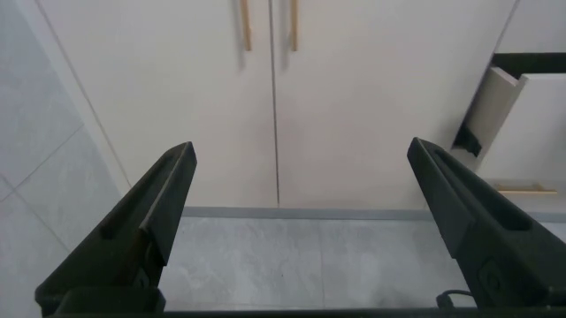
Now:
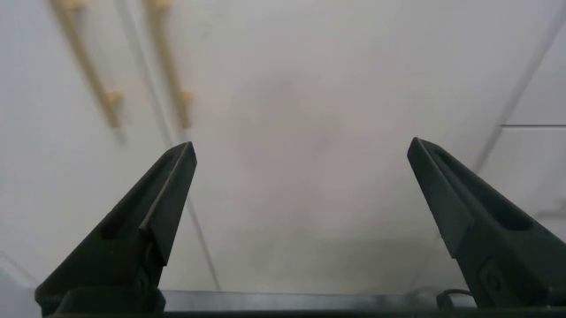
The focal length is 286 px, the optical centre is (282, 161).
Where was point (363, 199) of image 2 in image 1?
[399, 98]
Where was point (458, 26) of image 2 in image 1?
out of view
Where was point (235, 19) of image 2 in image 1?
out of view
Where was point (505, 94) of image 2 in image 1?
[491, 17]
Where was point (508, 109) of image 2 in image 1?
[493, 28]
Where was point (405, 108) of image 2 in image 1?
[432, 26]
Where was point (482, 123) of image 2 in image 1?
[477, 38]
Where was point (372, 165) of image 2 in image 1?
[408, 69]
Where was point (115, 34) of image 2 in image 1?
out of view
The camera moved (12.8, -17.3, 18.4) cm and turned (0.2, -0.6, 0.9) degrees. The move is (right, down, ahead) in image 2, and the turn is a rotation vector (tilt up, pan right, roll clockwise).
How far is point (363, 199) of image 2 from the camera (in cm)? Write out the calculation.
Match in image 1: (399, 98)
Lens distortion: small
With the camera's turn undone = (399, 98) rotated by (-0.2, 0.6, -0.9) degrees = (401, 97)
Parallax in y = 97 - 199 = -102 px
Pixels from centre = 97 - 161 = -64 px
Depth = (focal length × move down - pixels from centre × move ahead) / parallax = (286 × (-17.3) - (-64) × 18.4) / (-102) = (-4947.8 - (-1177.6)) / (-102) = -3770.2 / (-102) = 37.0 cm
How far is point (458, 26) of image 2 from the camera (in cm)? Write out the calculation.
Match in image 1: out of view, so can't triangulate
Estimated depth ≈ 22.4 cm
